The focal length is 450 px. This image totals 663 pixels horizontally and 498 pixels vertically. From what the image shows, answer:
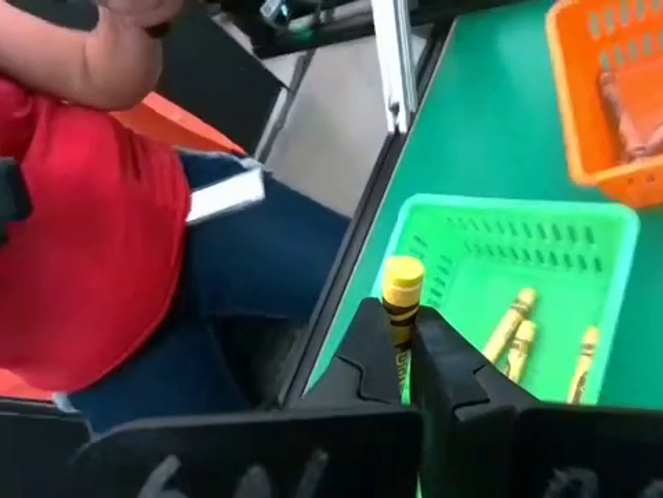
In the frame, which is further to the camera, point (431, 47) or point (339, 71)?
point (339, 71)

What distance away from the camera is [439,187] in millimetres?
306

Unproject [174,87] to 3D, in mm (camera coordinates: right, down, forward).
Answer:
(-571, -589, 1678)

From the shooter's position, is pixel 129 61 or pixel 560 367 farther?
pixel 129 61

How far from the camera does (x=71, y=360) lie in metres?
0.57

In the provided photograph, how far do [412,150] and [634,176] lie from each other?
0.17 metres

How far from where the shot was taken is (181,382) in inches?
24.13

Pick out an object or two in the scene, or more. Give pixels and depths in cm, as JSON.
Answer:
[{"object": "yellow crayon", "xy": [401, 299], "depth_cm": 9.9}]

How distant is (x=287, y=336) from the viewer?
61.7 cm

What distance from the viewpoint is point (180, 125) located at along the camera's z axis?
1.57m

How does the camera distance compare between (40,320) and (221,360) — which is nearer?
(40,320)

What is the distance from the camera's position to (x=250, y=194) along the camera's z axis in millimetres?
597

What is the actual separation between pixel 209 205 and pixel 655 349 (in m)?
0.52

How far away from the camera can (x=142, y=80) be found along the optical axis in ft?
2.02

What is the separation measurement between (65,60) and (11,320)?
1.051 feet

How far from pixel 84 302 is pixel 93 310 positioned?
0.01 meters

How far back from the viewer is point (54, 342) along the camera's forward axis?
55.6 cm

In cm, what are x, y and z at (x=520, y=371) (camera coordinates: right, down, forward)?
(9.6, 6.2, 22.1)
